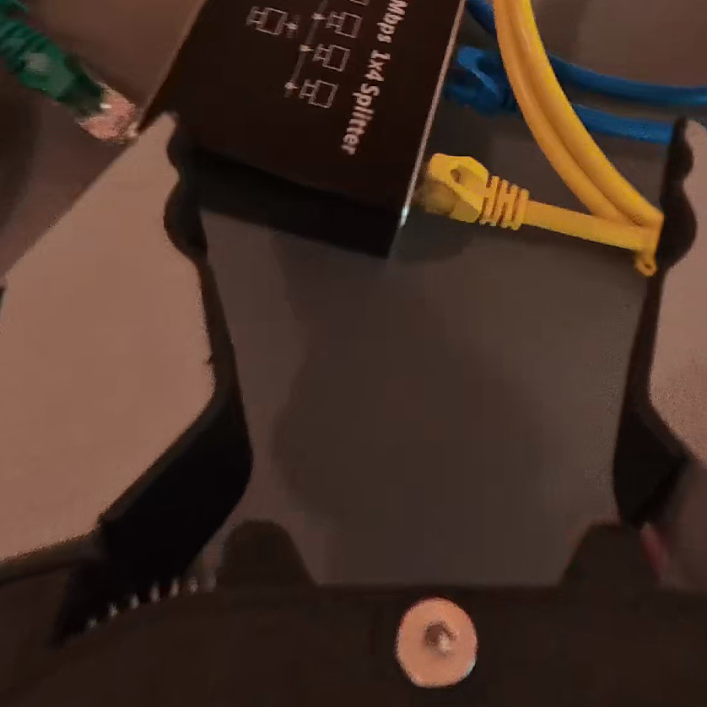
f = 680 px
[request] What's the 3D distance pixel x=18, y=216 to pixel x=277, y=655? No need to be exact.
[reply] 15 cm
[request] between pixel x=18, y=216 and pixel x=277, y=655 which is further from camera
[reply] Pixel x=18, y=216
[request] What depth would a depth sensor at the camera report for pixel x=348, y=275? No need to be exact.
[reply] 17 cm
